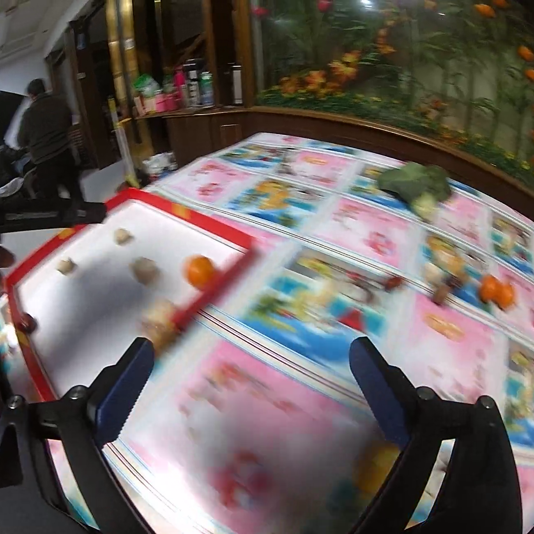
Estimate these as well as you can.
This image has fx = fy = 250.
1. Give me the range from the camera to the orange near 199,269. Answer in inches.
The depth is 9.0 inches.
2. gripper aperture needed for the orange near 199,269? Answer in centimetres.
I'd put it at 3.0 centimetres.
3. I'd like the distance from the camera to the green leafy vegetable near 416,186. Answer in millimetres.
305 millimetres or so.
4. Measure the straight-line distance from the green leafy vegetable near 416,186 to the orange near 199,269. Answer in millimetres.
I get 331 millimetres.
